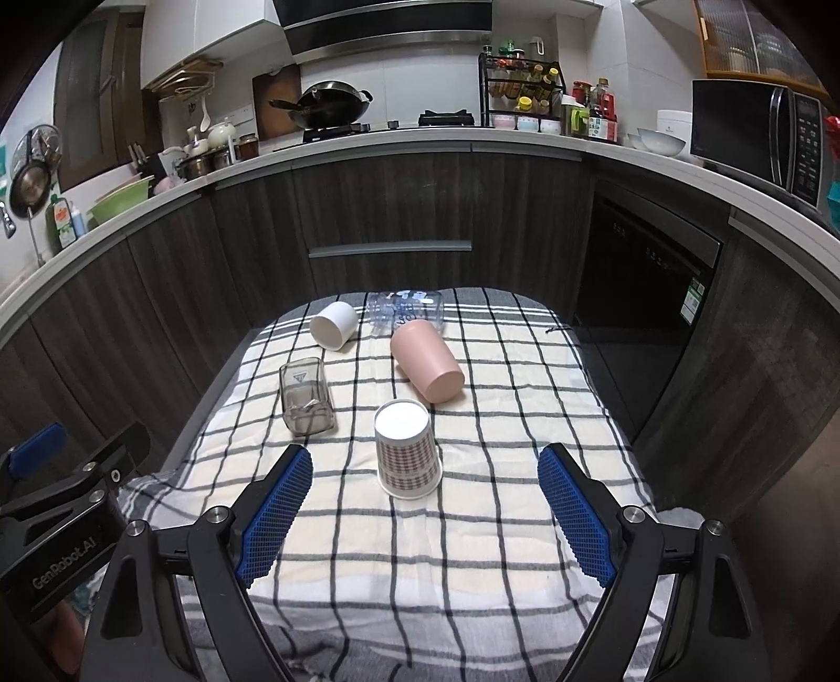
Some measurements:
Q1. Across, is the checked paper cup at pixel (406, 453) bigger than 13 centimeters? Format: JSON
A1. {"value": false}

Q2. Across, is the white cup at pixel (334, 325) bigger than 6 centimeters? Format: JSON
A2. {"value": true}

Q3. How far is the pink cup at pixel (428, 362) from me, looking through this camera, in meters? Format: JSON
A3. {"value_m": 0.417}

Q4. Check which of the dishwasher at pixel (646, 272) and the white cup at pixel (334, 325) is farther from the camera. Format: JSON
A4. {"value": "dishwasher"}

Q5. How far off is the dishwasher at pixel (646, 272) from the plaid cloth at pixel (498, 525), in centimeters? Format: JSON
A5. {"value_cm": 67.5}

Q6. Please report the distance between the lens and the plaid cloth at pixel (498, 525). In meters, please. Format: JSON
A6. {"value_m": 0.293}

